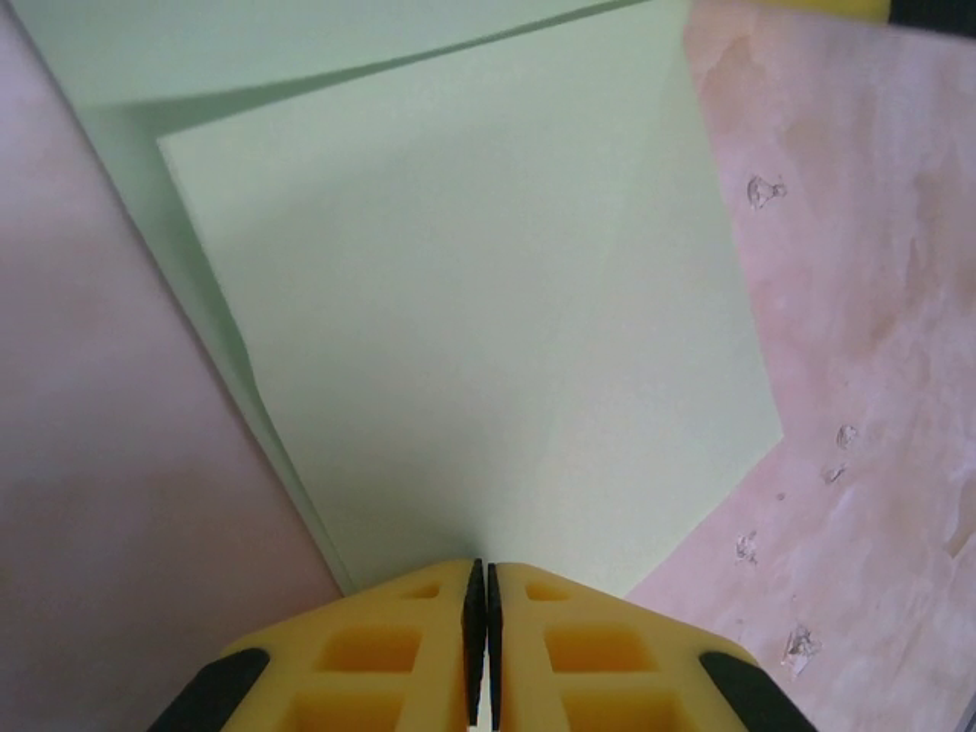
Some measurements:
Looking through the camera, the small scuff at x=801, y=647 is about 0.152m away.
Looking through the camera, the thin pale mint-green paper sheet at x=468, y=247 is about 0.090m away.
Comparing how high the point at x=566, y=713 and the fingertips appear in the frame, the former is lower.
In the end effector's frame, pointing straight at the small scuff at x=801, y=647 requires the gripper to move down.
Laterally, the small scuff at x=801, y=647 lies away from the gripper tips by 0.082m right.
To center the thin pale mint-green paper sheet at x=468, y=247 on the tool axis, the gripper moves 0.002m left and 0.049m up.
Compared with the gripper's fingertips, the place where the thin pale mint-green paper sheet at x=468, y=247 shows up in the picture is higher.
